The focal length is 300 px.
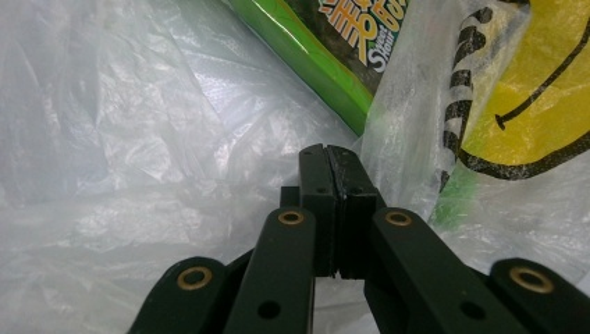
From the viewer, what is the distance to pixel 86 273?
8.8 cm

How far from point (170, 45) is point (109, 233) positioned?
0.224ft

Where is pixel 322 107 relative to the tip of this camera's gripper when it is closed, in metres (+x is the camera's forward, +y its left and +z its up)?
(0.008, -0.001, 0.025)

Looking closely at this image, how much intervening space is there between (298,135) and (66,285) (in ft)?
0.280

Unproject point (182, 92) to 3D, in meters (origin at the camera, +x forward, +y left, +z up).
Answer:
(0.107, 0.040, 0.026)

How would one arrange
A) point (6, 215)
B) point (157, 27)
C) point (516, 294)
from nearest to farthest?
point (516, 294) → point (6, 215) → point (157, 27)

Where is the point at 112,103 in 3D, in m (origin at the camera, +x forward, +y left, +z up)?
(0.098, 0.060, 0.021)

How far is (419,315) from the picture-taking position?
5.1cm

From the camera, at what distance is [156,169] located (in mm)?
97

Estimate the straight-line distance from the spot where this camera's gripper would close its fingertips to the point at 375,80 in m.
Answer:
0.041

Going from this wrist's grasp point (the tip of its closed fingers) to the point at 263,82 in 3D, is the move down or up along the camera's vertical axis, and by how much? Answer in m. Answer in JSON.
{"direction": "up", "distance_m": 0.035}

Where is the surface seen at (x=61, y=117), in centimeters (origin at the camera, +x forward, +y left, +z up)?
(9.4, 7.4, 1.6)

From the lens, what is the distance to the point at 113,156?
0.094 m

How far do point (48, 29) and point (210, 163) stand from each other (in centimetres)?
6.8

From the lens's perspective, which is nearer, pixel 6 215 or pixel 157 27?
pixel 6 215

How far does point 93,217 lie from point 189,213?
28mm

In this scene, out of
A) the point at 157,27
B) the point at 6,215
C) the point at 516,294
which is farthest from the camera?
the point at 157,27

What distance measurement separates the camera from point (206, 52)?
114mm

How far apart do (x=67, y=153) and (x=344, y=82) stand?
93mm

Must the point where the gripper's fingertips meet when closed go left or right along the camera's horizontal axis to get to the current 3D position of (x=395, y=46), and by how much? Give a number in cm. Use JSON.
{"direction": "right", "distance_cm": 2.9}

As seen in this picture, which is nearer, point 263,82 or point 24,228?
point 24,228

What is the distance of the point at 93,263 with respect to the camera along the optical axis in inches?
3.50

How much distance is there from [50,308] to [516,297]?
0.366ft

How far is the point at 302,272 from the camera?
5.7 centimetres

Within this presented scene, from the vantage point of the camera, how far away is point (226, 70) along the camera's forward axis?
0.115m

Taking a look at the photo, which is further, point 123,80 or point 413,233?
point 123,80

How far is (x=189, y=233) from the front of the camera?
0.308 ft
